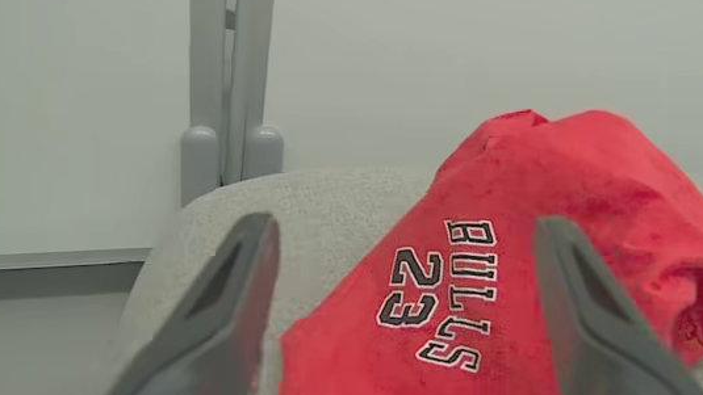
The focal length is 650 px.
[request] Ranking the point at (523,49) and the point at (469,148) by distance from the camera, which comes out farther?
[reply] The point at (523,49).
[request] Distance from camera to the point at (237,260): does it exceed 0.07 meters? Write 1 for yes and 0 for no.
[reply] 1
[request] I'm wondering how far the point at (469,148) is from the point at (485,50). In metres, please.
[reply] 0.465 meters.
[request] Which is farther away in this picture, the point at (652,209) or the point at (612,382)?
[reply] The point at (652,209).
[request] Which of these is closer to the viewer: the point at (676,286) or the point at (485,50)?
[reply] The point at (676,286).
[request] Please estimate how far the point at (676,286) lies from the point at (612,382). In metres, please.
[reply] 0.141 meters.
